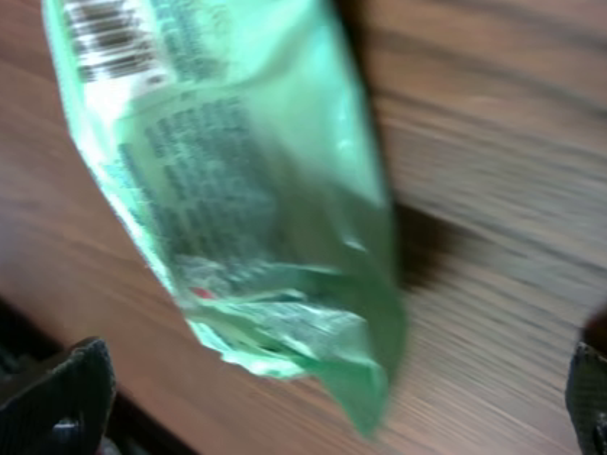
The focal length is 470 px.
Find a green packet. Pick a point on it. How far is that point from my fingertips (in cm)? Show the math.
Where the fingertips would meet: at (336, 365), depth: about 9.5 cm
Green packet: at (212, 86), depth: about 8.2 cm
Ahead = object depth - fingertip depth = 8.2 - 9.5 = -1.3 cm
Right of the fingertips: about -2.2 cm
Down from the fingertips: about -5.3 cm
Distance = sqrt(ahead^2 + right^2 + down^2) = sqrt((-1.3)^2 + (-2.2)^2 + (-5.3)^2) = 5.9 cm
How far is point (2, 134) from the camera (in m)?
0.211
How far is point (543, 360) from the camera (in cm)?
10.6
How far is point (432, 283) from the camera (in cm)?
11.2
